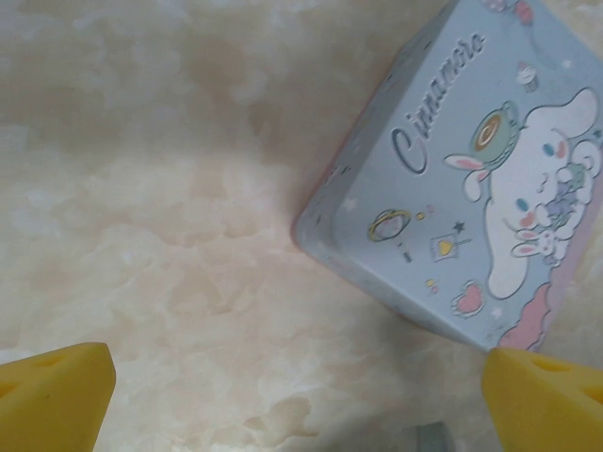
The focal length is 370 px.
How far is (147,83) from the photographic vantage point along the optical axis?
21.2cm

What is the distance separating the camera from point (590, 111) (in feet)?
0.656

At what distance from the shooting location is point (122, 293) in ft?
0.665

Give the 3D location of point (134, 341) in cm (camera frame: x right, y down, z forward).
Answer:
(-8.9, 6.2, 20.3)

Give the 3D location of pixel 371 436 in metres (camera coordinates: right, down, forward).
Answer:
(0.049, 0.134, 0.237)

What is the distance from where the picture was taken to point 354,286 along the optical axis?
239 mm

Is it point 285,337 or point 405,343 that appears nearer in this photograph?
point 285,337

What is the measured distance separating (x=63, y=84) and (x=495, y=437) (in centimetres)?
35.8

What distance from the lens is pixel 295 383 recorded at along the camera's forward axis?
0.226m

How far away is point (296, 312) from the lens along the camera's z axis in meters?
0.228

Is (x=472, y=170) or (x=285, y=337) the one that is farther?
(x=285, y=337)

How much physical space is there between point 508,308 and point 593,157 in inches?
3.89

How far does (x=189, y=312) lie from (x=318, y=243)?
0.289 ft

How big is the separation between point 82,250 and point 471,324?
20.2cm

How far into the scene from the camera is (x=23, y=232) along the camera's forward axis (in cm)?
19.2

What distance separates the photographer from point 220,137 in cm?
22.2

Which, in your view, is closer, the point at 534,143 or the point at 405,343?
the point at 534,143
